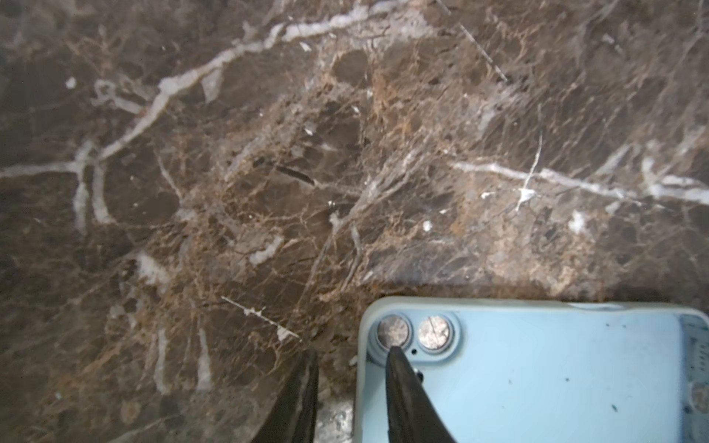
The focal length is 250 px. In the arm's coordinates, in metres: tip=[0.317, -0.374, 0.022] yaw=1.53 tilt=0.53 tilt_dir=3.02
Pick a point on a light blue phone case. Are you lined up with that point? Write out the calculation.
Light blue phone case: at (540, 371)
Going straight down, the gripper lands at: (348, 353)
Offset right in the image ~ 0.081 m
Offset up in the image ~ -0.008 m
Image right, in the arm's axes = (cos(yaw), sin(yaw)) = (cos(1.53), sin(1.53)) = (0.041, 0.999)
Image up, in the arm's axes = (-sin(yaw), cos(yaw)) = (-0.999, 0.041)
Move = offset right * image right + offset up * image up = 0.081 * (0.041, 0.999) + (-0.008) * (-0.999, 0.041) = (0.011, 0.081) m
New position = tip + move = (0.317, -0.374) + (0.011, 0.081) = (0.328, -0.293) m
Distance to move = sqrt(0.011**2 + 0.081**2) = 0.082 m
Lined up (within 0.02 m)? 0.082 >= 0.02, so no
